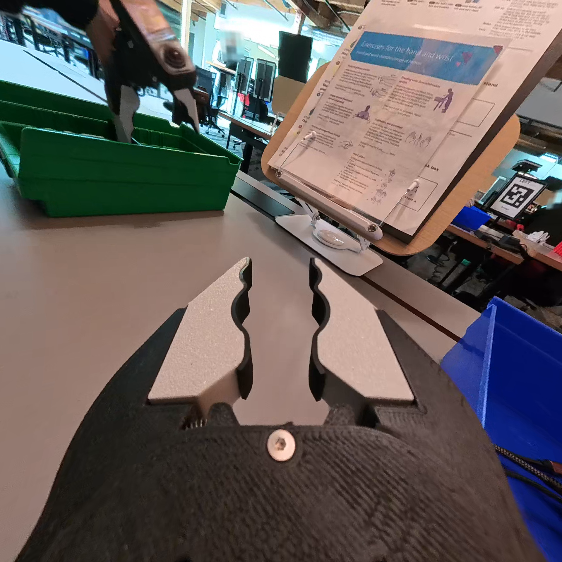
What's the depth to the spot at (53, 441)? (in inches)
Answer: 5.5 inches
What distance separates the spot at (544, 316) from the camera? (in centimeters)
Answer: 279.8 centimeters
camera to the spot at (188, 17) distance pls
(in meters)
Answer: 4.956 meters
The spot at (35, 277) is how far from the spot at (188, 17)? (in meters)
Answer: 7.488 meters
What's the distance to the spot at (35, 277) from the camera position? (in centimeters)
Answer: 22.2 centimeters
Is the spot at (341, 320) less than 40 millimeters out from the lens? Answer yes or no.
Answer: No
